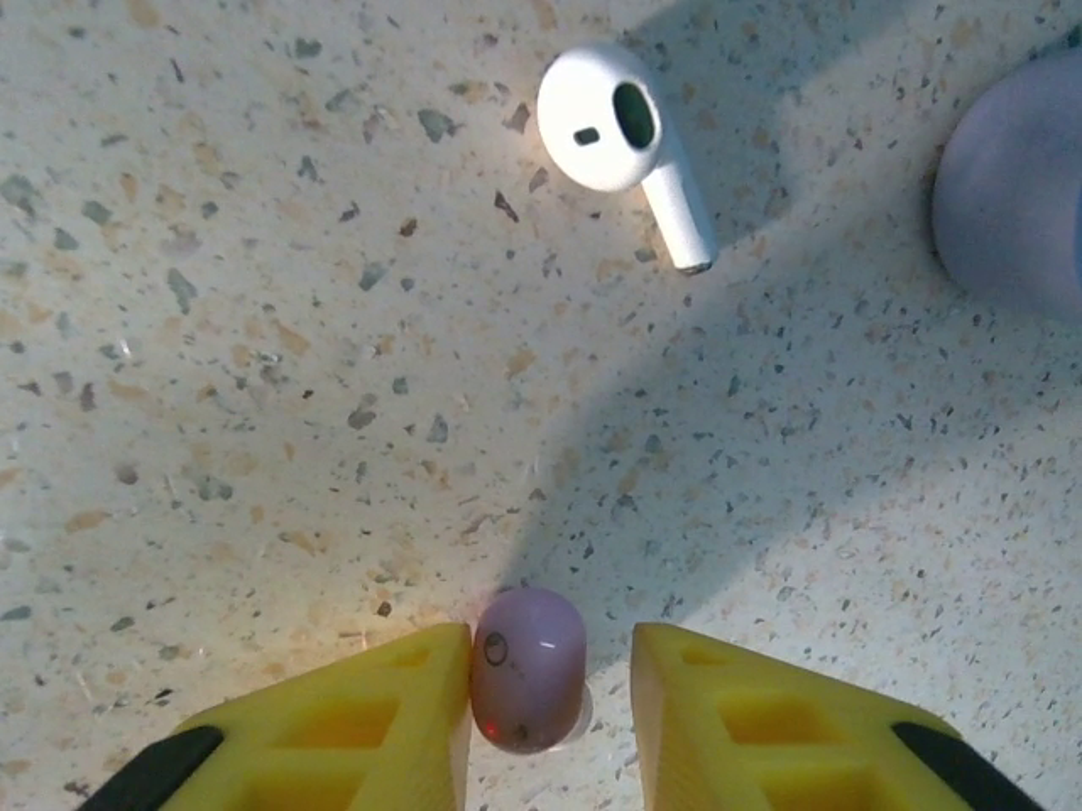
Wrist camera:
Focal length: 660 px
Hey, how would you shift the lavender earbud at <528, 668> so it ends up where the white stemmed earbud at <606, 127> is? Use the camera's left/right, up/down and forward/back. In cm, please.
Answer: 0.8 to the right / 6.1 up / 1.7 back
Is the gripper opening of 3 cm wide enough to fit around the lavender earbud at <528, 668>? Return a boolean.
Answer: true
